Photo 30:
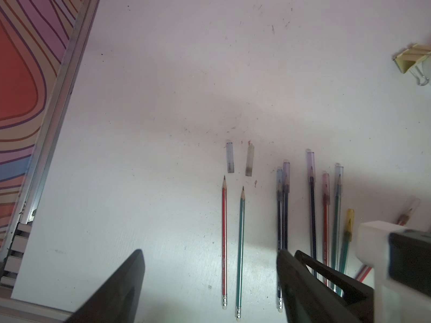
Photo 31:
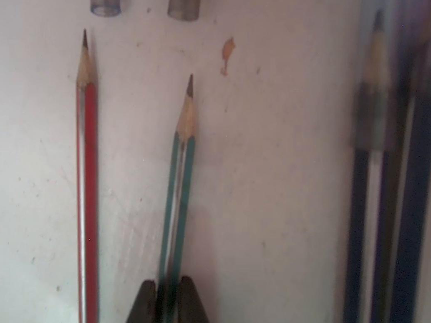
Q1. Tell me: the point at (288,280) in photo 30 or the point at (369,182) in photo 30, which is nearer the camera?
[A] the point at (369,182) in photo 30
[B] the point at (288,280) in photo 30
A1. B

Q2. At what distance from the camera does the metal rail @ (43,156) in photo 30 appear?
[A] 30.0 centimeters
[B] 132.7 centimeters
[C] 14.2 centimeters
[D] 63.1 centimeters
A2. A

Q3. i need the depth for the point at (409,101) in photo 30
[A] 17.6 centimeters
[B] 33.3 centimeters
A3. B

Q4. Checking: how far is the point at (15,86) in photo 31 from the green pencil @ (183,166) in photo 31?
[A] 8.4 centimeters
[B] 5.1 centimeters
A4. A

